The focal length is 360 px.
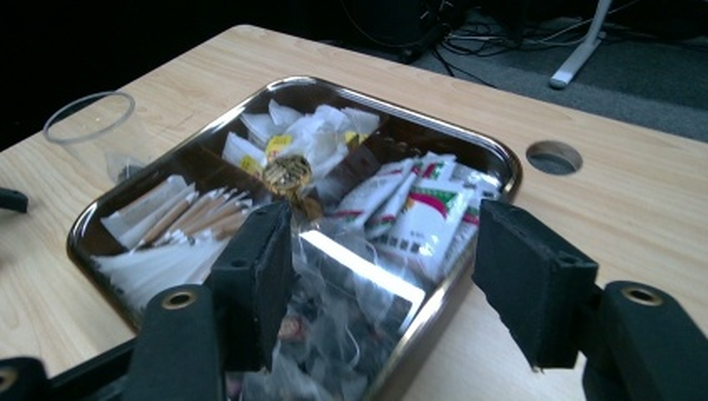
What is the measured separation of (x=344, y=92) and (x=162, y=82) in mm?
321

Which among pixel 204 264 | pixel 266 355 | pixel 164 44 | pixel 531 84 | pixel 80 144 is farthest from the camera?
pixel 531 84

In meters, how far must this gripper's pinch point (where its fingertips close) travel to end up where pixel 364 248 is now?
0.121

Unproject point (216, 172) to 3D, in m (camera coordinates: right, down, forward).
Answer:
(-0.122, -0.024, 0.322)

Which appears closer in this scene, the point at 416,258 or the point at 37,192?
the point at 416,258

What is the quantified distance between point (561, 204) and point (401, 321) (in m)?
0.194

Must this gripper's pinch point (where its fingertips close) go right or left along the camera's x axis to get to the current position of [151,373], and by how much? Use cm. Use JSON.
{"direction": "left", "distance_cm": 3.7}

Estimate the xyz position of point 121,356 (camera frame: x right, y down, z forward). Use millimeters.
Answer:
(-40, 27, 62)

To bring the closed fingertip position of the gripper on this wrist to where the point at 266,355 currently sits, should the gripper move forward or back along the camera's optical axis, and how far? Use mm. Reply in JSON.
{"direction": "back", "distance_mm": 38}

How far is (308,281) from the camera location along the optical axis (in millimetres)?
220

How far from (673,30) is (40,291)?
231.8cm

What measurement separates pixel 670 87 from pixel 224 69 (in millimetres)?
1713

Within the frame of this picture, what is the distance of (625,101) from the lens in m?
1.394

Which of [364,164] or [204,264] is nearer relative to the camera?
[204,264]

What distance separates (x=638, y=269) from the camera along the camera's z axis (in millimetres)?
261

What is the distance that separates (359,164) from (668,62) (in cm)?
188.6

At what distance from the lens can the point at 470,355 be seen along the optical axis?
9.22 inches

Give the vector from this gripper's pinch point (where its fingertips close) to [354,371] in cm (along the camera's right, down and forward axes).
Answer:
(-0.8, 8.2, 7.4)

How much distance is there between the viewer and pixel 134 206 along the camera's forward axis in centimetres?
28.1

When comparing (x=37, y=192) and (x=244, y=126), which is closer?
(x=244, y=126)

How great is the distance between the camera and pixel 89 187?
379 mm

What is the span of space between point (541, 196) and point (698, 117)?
1479mm

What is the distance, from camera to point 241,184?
30.1cm

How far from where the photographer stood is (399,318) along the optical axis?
0.201 meters

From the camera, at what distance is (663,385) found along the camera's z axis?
47 millimetres

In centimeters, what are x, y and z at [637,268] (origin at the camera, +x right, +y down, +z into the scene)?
(20.6, 4.9, 26.2)

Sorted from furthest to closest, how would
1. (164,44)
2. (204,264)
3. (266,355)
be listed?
1. (164,44)
2. (204,264)
3. (266,355)
